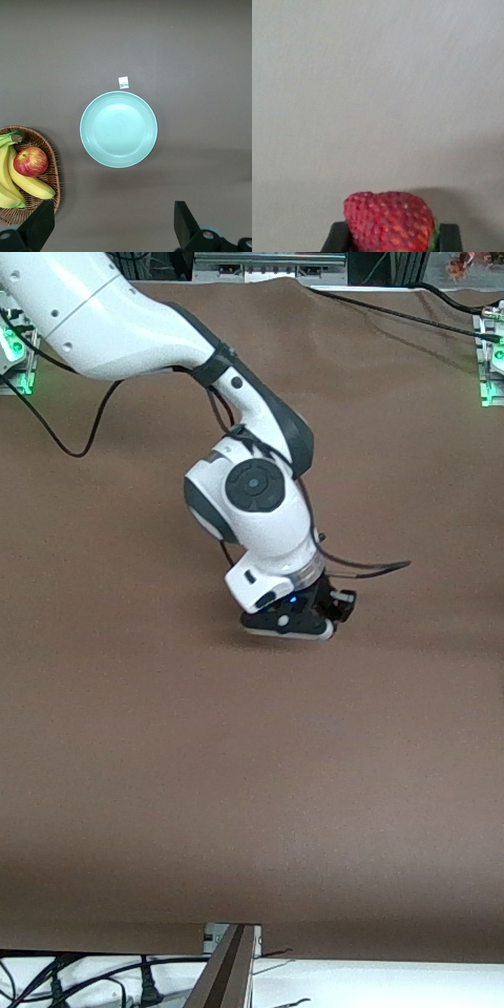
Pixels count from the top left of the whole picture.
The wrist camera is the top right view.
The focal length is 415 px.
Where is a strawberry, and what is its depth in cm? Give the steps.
Location: (392, 237)
Edges: (352, 241), (436, 239)
Span in the image = √((436 − 352)² + (241 − 239)²) = 84 px
Real span ≈ 3.0 cm
Distance = focal length × real span / span in the image = 415 × 3.0 / 84 = 14.8 cm
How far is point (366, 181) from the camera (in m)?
0.187
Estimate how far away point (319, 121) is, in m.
0.193
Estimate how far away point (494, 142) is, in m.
0.169
